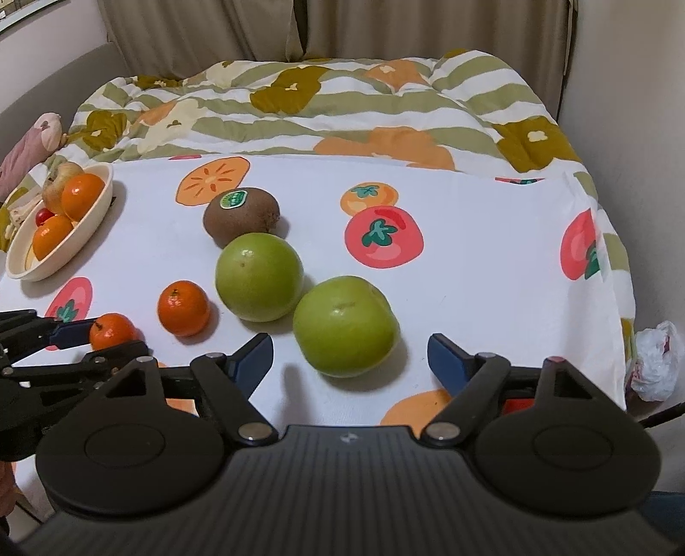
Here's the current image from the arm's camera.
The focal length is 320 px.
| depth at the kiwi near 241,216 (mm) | 217 |
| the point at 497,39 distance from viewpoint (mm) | 909 |
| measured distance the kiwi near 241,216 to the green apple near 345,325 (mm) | 129 |
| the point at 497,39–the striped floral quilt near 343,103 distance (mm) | 783 |
